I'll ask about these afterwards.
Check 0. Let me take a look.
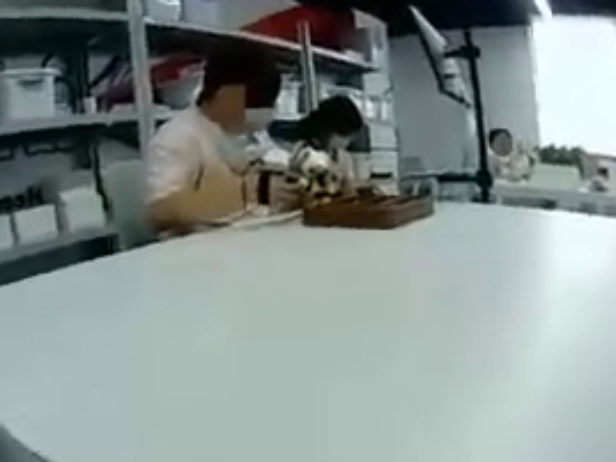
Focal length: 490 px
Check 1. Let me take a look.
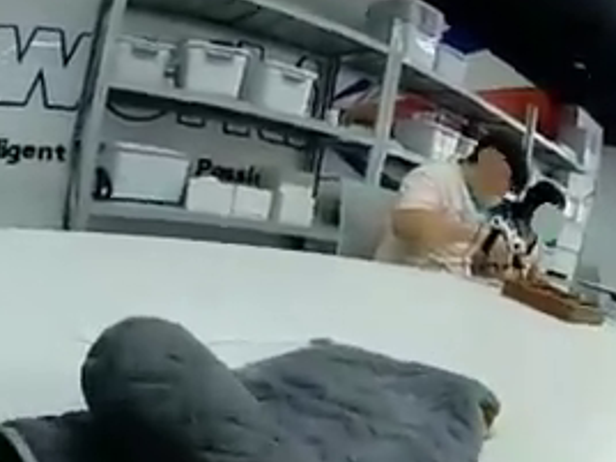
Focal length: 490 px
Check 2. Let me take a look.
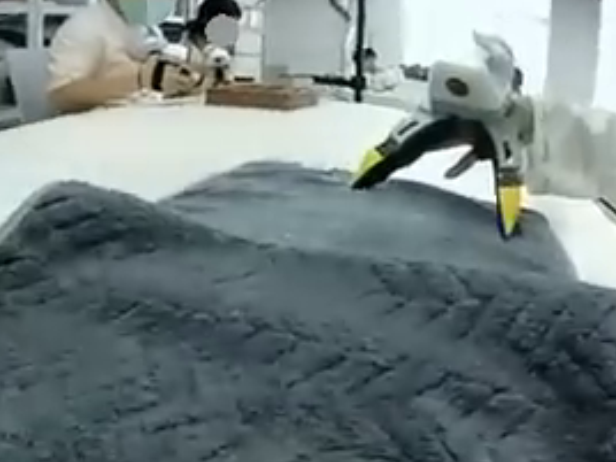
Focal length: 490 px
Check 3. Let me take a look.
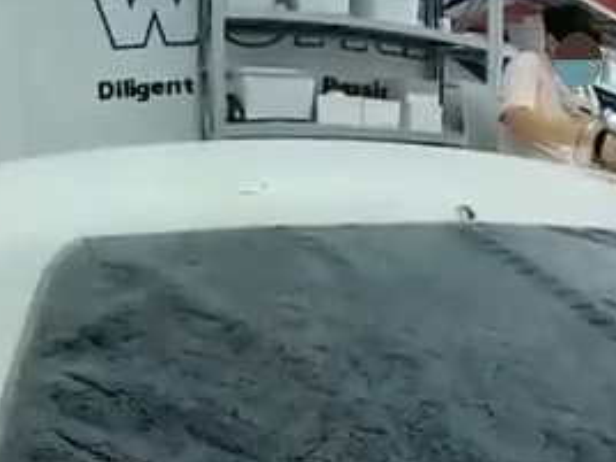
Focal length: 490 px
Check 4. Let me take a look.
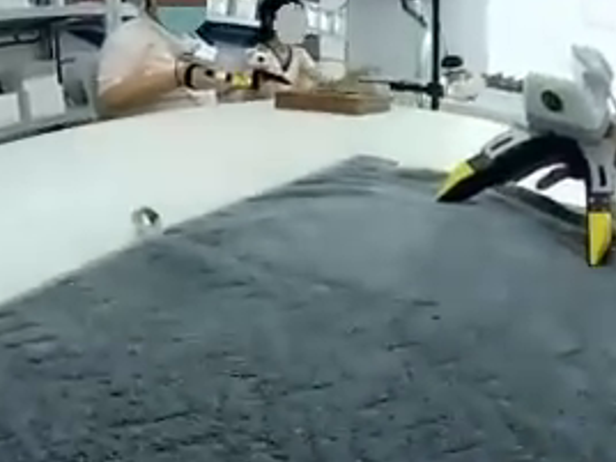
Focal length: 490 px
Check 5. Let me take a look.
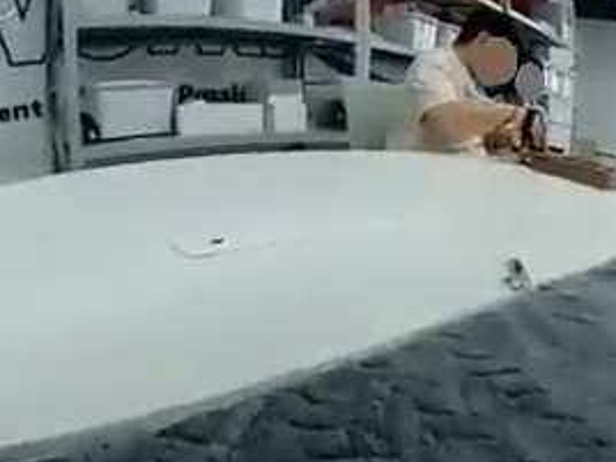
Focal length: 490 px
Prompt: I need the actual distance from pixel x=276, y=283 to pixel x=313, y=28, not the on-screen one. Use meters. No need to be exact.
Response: 2.3 metres

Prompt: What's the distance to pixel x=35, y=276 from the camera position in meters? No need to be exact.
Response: 0.3 metres

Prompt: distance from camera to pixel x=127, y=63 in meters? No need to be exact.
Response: 2.4 metres

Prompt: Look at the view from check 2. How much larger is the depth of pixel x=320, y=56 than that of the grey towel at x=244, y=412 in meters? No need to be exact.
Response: 5.6 metres

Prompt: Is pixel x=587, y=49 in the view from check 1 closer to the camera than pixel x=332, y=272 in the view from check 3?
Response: no

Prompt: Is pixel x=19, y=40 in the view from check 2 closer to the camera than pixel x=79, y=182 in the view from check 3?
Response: no

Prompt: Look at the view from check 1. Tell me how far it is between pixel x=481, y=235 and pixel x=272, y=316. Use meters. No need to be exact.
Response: 1.2 metres

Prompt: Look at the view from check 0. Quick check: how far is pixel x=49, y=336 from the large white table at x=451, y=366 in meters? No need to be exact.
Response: 0.4 metres

